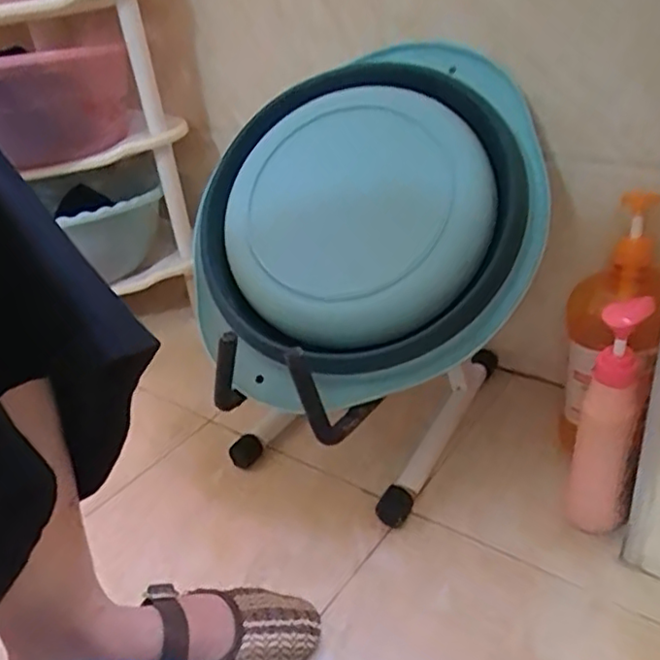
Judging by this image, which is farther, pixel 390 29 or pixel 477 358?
pixel 477 358

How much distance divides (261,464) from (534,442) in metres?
0.318

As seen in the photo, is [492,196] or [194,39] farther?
[194,39]

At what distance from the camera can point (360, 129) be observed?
692 millimetres

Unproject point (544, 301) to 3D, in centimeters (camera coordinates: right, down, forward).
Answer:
(25.5, -3.4, 76.4)

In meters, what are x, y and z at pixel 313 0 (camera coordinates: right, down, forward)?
(-0.021, -0.398, 0.774)

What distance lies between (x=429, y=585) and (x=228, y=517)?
229mm

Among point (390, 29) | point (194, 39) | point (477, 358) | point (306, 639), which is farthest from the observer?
point (194, 39)

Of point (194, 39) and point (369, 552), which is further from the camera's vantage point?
point (194, 39)

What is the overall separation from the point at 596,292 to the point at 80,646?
0.558 meters

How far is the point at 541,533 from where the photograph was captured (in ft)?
2.017

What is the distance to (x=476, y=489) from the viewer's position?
68.1 centimetres

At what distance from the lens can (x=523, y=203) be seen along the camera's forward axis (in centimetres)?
60.0

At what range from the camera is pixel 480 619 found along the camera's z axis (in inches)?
21.61

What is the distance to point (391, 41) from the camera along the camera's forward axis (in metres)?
0.740

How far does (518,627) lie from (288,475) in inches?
11.62

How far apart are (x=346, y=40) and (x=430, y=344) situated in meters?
0.405

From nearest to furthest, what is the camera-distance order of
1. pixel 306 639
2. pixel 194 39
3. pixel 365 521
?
pixel 306 639 < pixel 365 521 < pixel 194 39

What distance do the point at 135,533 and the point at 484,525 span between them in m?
0.364

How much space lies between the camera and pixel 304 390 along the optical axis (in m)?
0.566

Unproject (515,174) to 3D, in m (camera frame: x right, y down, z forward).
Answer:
(0.174, -0.146, 0.601)

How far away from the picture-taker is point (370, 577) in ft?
1.952

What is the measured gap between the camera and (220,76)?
0.925 meters
